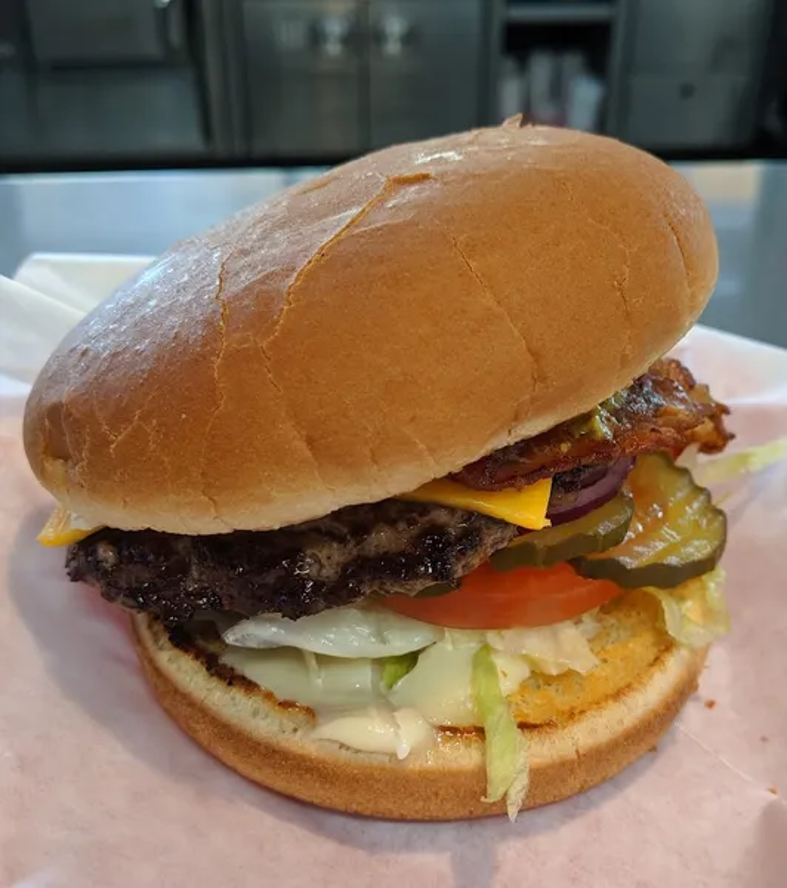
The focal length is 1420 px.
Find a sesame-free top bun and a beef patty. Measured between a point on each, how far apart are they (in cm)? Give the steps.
Sesame-free top bun: at (369, 329), depth ≈ 24.4 cm
Beef patty: at (289, 563), depth ≈ 25.5 cm
Offset in the image plane ≈ 4.3 cm
Depth offset = 25.5 - 24.4 = 1.1 cm
Total distance = sqrt(offset in the image plane^2 + depth offset^2) = sqrt(4.3^2 + 1.1^2) = 4.4 cm
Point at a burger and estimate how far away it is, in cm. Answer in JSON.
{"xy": [409, 475], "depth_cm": 24.3}
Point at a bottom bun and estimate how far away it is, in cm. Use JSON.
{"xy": [457, 758], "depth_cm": 26.7}
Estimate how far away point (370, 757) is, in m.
0.268
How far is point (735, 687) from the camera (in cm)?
30.4
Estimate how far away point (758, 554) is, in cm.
33.2
